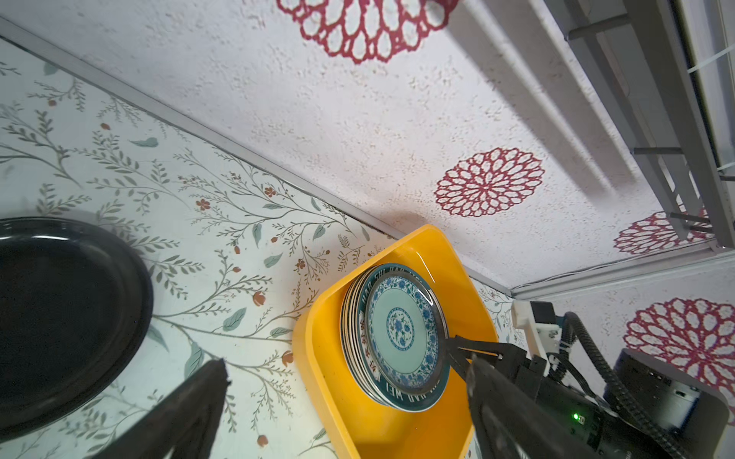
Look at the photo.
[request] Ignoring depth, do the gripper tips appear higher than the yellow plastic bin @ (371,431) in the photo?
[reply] yes
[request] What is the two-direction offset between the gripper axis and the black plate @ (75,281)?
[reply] 22.9 centimetres to the left and 4.9 centimetres down
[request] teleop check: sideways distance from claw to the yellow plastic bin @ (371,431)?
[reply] 3.6 centimetres to the right
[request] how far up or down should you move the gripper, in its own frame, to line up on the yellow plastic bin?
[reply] 28.2 centimetres down
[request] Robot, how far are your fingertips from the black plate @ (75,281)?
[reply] 26.3 centimetres
